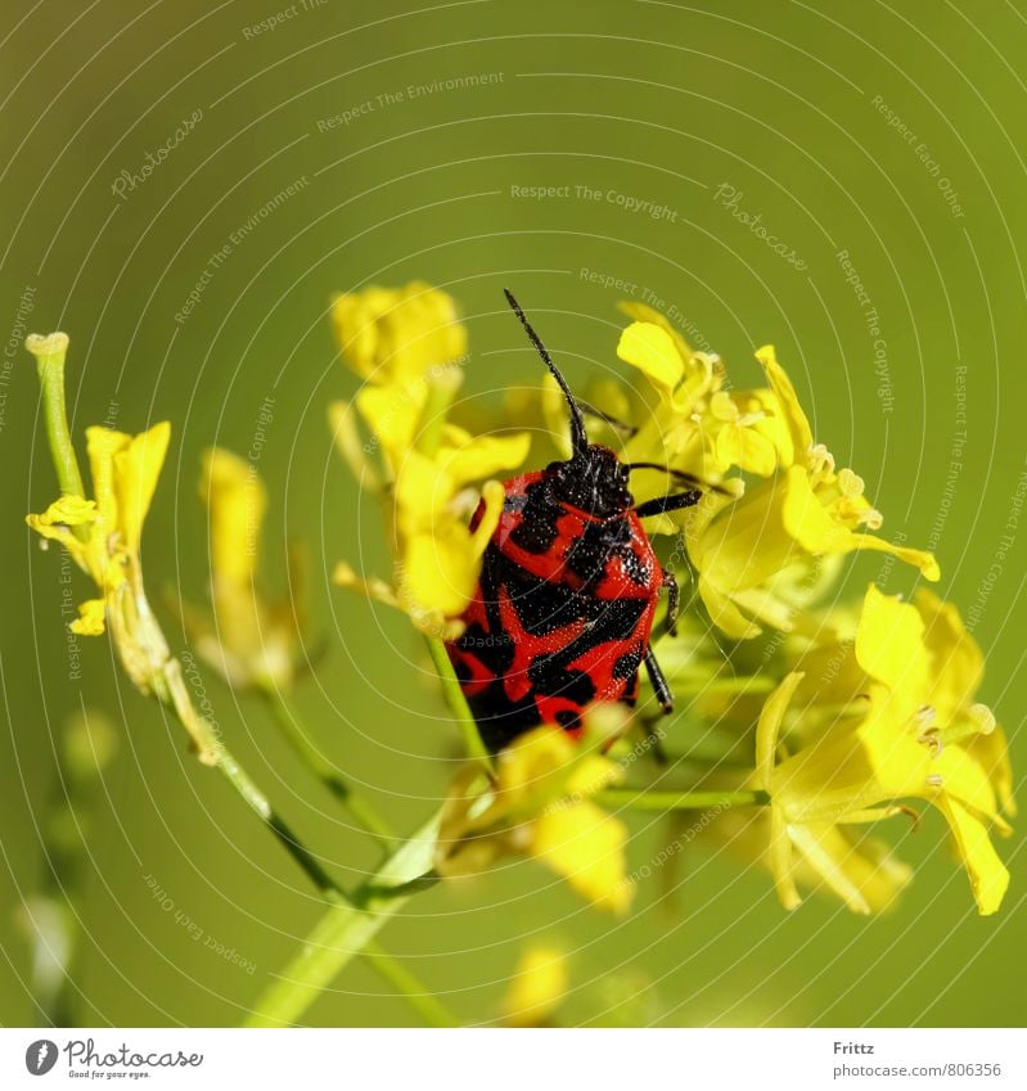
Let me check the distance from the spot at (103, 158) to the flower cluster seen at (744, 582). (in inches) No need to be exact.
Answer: They're about 1 in apart.
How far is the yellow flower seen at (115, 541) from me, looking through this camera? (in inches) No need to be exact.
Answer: It's about 2 in away.
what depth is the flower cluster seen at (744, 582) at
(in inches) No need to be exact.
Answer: About 2 in.
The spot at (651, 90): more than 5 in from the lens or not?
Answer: no
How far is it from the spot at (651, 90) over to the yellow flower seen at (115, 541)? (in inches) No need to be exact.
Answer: About 1 in.
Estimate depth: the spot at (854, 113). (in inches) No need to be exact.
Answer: It's about 2 in away.
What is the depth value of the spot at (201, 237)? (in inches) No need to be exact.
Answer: I'd say 2 in.
